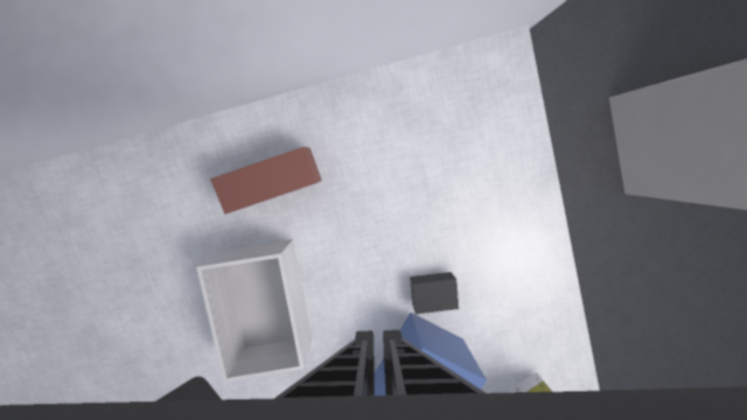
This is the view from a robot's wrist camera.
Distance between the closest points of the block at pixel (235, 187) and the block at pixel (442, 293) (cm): 15.0
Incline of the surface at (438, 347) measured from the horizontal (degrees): 90
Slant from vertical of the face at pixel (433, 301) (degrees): 90
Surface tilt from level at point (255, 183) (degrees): 0
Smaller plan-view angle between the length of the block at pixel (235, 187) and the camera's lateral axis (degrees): 19
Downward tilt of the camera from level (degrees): 81
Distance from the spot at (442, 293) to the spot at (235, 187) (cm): 24.5
